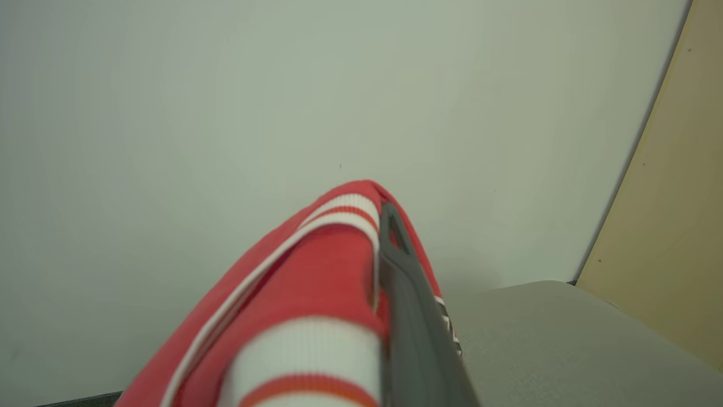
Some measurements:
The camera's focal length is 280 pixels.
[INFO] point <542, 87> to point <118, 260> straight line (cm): 75
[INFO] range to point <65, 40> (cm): 28
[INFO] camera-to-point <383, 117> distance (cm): 44
